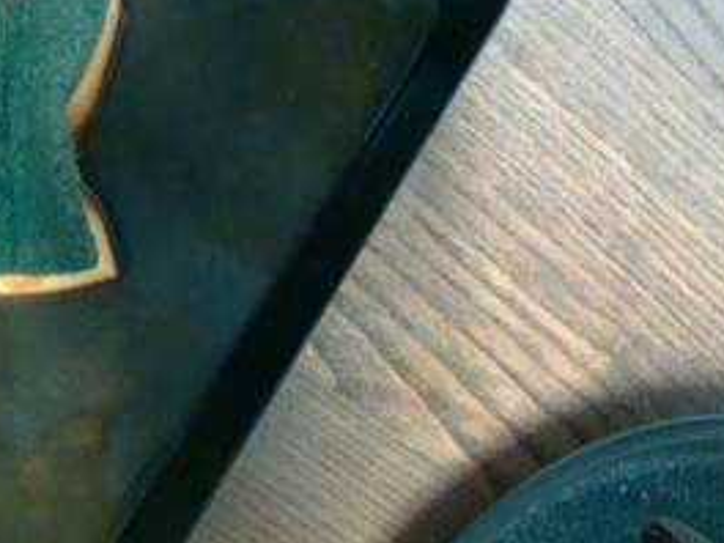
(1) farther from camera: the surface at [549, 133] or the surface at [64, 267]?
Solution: the surface at [549, 133]
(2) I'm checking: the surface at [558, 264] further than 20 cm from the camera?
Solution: yes
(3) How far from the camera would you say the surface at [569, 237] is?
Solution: 34.3 cm
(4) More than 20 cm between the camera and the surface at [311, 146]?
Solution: yes
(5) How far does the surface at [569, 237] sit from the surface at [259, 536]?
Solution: 15.9 cm
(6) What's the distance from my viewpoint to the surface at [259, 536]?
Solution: 28.1 cm
